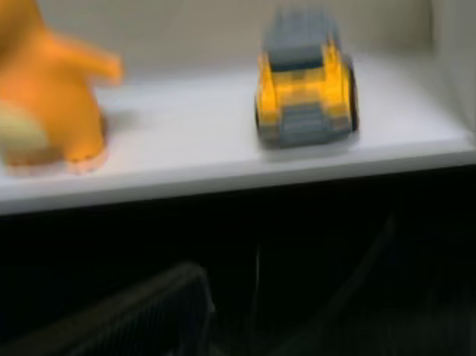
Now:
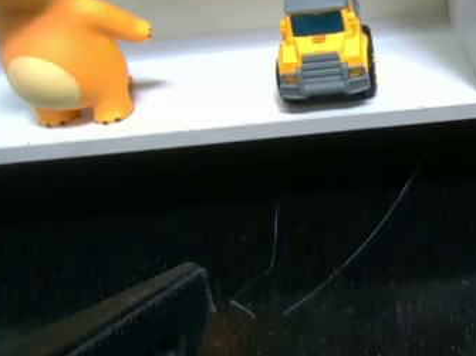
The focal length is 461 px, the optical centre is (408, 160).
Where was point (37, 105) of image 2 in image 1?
[3, 146]
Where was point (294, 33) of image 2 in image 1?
[272, 70]
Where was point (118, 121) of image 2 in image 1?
[89, 158]
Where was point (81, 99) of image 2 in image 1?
[49, 140]
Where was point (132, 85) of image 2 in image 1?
[107, 120]
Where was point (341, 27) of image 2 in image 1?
[321, 62]
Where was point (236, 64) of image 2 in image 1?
[215, 96]
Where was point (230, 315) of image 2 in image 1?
out of view
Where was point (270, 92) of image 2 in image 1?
[248, 131]
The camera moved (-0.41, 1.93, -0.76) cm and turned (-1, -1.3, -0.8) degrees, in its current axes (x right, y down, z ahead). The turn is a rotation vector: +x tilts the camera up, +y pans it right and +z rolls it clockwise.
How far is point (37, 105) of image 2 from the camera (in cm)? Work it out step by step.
Same point in image 1: (3, 146)
Lens distortion: too large to triangulate
Estimated depth: about 28.5 cm
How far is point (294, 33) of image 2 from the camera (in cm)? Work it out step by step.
Same point in image 1: (272, 70)
Lens distortion: small
With the camera's turn undone = (272, 70) rotated by (1, 1.3, 0.8) degrees = (284, 60)
Shift in y = 60 - 33 = 27 px
Pixels from centre = 60 - 160 = -100 px
Depth = (focal length * move down - pixels from centre * move ahead) / shift = (461 * 1.93 - (-100) * (-0.76)) / 27 = (889.73 - 76) / 27 = 813.73 / 27 = 30.1 cm
